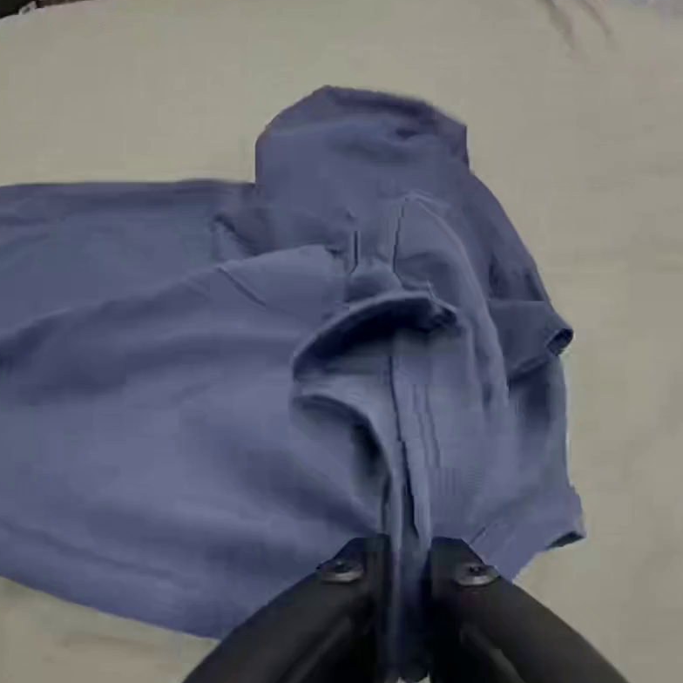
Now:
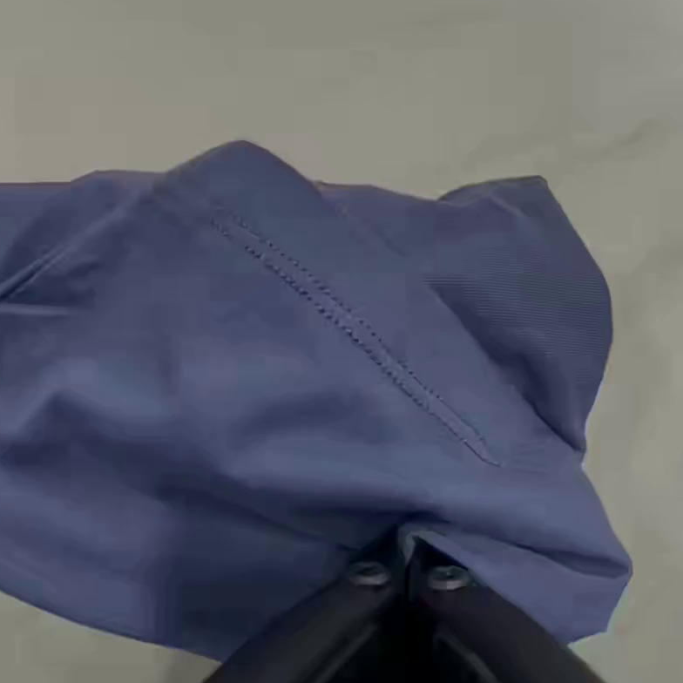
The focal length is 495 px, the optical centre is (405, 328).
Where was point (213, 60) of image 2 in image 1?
hidden
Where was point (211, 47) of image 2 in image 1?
hidden
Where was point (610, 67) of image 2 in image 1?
[635, 322]
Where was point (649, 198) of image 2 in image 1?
[656, 481]
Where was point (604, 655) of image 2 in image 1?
out of view
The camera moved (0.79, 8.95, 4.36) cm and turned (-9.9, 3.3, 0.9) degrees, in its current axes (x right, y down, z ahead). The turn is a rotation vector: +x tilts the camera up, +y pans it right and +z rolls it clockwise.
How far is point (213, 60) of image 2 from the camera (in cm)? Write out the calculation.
Same point in image 1: hidden, so can't triangulate
Depth ~ 20.6 cm
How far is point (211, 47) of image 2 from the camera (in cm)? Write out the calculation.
Same point in image 1: hidden, so can't triangulate
Depth ~ 21.1 cm
